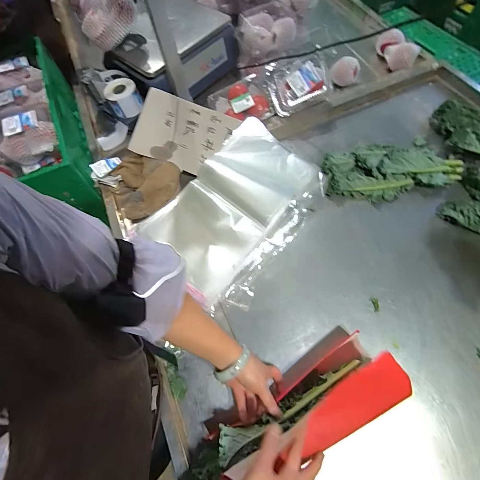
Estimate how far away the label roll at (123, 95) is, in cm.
81.2
